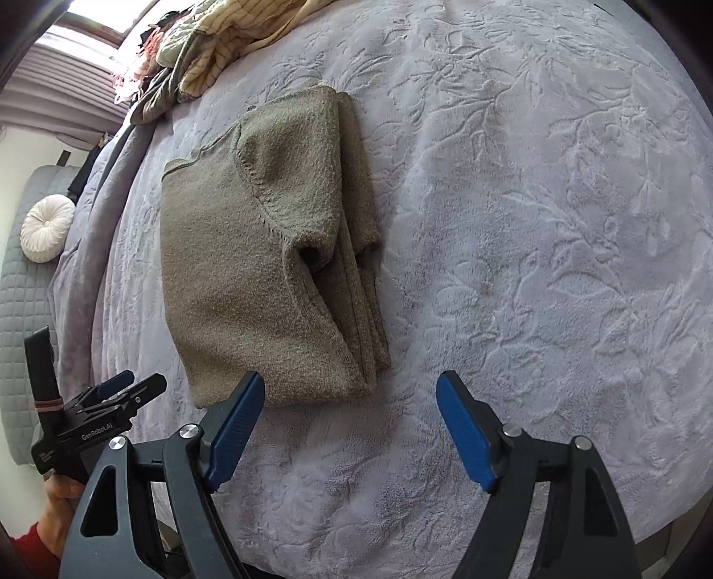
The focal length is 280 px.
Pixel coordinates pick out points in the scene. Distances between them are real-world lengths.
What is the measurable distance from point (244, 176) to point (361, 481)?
0.251 m

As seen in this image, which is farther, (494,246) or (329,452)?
(329,452)

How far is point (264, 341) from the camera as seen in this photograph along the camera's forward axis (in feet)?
0.587

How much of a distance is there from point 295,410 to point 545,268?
187 millimetres

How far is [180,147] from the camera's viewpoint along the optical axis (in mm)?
330

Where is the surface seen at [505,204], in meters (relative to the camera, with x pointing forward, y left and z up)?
(0.140, -0.094, 0.060)

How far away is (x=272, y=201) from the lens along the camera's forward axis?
0.189 metres

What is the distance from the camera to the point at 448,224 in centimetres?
15.4

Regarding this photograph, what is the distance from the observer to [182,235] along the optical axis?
22.5 cm

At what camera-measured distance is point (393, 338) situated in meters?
0.162

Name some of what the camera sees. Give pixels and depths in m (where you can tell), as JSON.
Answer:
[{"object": "bedspread", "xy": [534, 222], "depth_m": 0.129}, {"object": "grey quilted seat", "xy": [22, 303]}, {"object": "round white cushion", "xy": [46, 227]}, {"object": "sweater", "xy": [250, 267], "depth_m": 0.183}]

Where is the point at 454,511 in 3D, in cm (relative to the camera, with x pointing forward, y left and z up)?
(12.6, -6.5, -12.9)

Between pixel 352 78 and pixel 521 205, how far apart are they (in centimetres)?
19.1

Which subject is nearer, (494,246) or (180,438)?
(180,438)

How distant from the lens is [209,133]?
10.97 inches

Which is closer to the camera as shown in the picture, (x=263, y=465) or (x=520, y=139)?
(x=520, y=139)

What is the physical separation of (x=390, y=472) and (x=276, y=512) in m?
0.121

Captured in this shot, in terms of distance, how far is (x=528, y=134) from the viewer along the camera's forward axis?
12.9 cm
